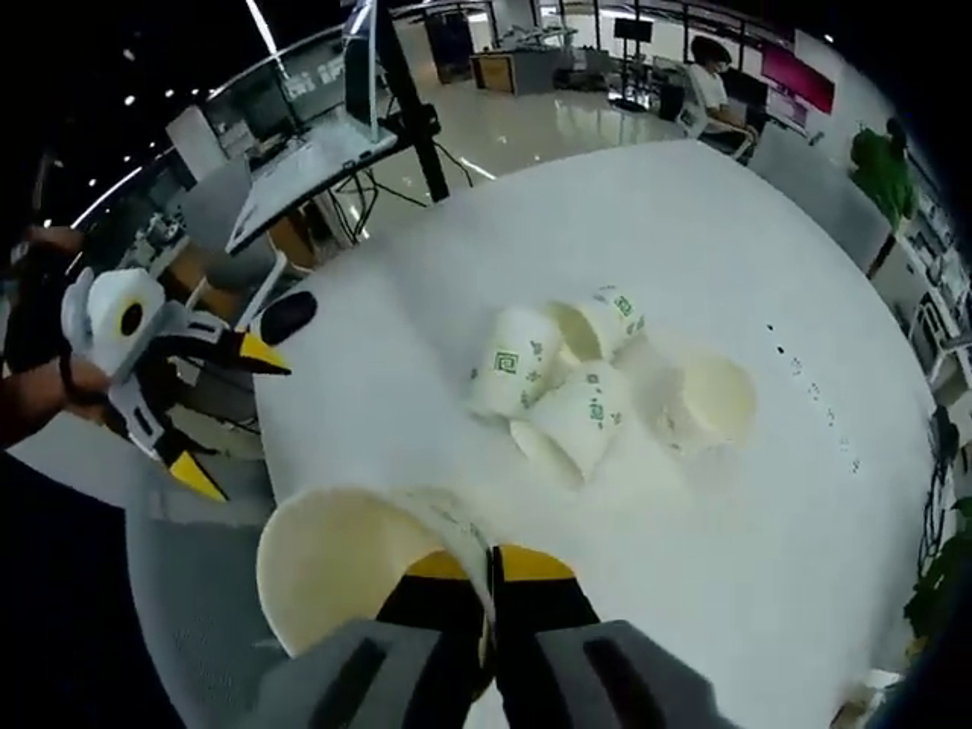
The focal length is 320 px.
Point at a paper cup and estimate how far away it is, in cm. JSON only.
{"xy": [571, 424], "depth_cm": 21.1}
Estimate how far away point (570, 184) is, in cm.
44.6
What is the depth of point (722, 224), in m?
0.374
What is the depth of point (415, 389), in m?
0.314
